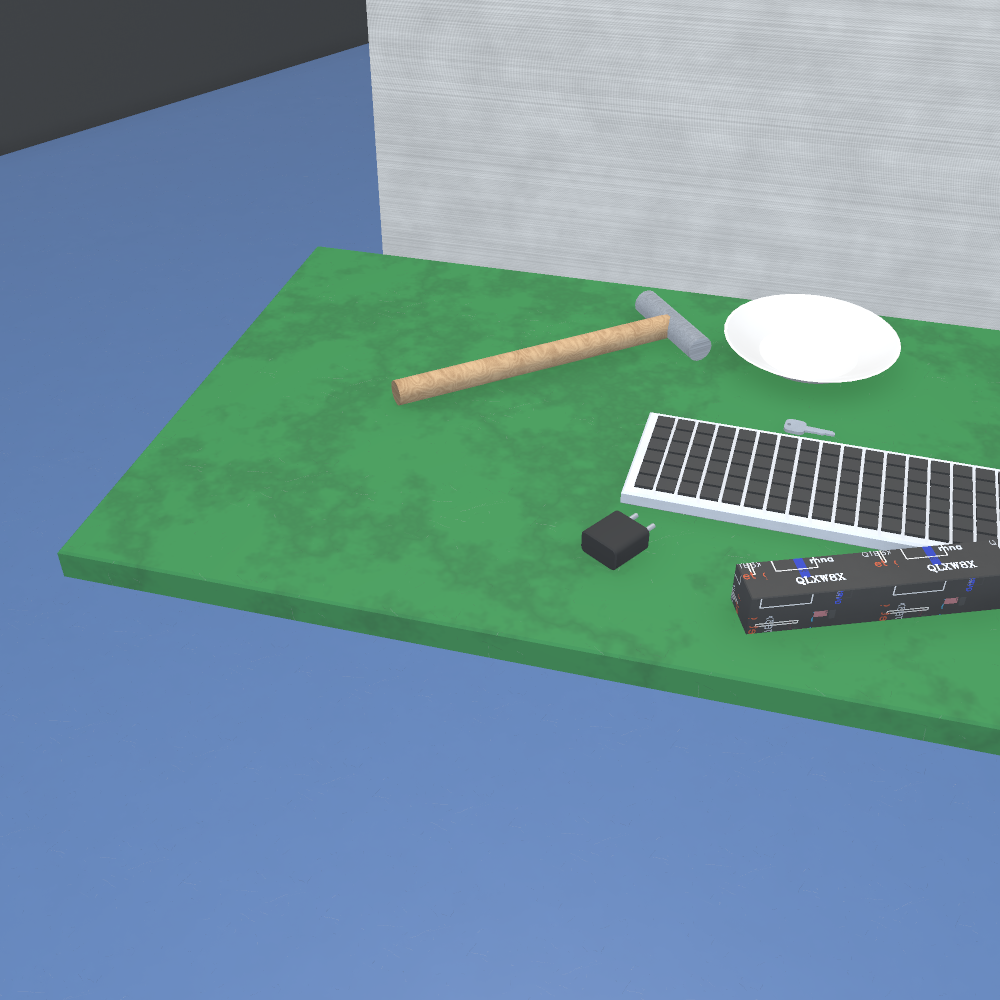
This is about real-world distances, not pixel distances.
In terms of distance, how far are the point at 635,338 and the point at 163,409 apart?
4.824ft

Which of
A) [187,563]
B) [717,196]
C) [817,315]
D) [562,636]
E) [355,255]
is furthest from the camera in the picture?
[717,196]

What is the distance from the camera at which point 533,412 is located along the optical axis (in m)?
1.16

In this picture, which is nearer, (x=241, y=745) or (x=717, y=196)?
(x=717, y=196)

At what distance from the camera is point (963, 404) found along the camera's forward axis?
1.17m

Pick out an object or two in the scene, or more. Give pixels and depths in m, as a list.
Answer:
- charger (615, 539): 0.974 m
- plate (812, 338): 1.260 m

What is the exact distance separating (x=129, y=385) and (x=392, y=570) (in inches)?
67.67

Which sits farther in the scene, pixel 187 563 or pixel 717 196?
pixel 717 196

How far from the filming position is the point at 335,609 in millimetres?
952

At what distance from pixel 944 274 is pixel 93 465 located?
1573mm

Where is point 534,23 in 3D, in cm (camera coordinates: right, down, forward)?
(4.2, -58.1, 145.8)

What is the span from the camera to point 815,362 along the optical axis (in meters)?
1.22

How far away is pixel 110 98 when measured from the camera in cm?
366.1

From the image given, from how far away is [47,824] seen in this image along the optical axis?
1649 millimetres

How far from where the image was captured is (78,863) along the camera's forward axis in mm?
1600

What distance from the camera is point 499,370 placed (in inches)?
46.68

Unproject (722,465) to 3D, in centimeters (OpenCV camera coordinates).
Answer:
(19.8, -3.1, 106.2)

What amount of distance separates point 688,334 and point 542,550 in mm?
349
